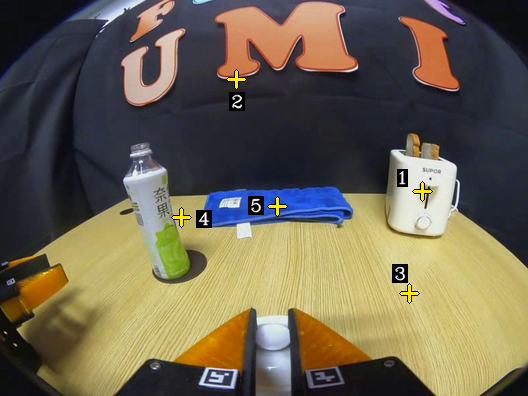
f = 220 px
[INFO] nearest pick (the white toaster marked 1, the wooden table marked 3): wooden table
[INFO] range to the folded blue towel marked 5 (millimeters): 506
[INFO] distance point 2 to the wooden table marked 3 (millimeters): 661
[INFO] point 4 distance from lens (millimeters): 551
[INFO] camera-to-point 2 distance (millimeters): 522
